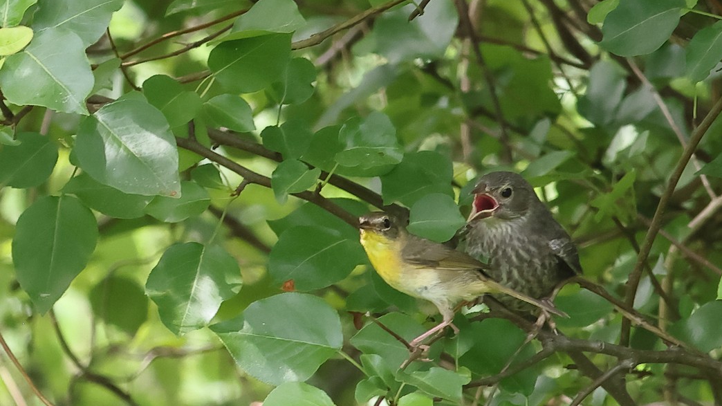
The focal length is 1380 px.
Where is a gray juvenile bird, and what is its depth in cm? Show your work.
Location: (518, 237)
Opposite edges: (480, 179), (551, 292)
Size in the image = √((551 − 480)² + (292 − 179)²) = 133 px
True size ≈ 8.4 cm
Depth = focal length × true size ÷ size in the image = 1380 × 8.4 ÷ 133 = 87.2 cm
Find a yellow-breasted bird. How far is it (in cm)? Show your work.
Location: (428, 270)
Opposite edges: (360, 233), (559, 312)
Size in the image = √((559 − 360)² + (312 − 233)²) = 214 px
True size ≈ 11.7 cm
Depth = focal length × true size ÷ size in the image = 1380 × 11.7 ÷ 214 = 75.4 cm
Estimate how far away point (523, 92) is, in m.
0.95
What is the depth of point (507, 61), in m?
0.96
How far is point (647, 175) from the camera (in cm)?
96.5
